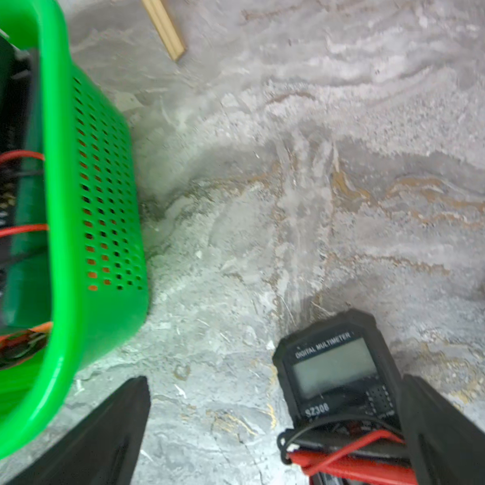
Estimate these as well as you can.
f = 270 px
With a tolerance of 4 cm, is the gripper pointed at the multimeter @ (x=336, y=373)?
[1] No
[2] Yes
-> [1] No
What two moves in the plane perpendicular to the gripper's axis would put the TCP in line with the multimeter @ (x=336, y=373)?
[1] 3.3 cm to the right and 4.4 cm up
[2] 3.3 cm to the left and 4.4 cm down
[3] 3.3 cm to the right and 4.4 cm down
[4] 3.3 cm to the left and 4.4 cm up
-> [3] 3.3 cm to the right and 4.4 cm down
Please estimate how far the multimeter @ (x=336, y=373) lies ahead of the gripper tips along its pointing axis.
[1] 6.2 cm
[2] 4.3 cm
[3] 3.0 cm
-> [2] 4.3 cm
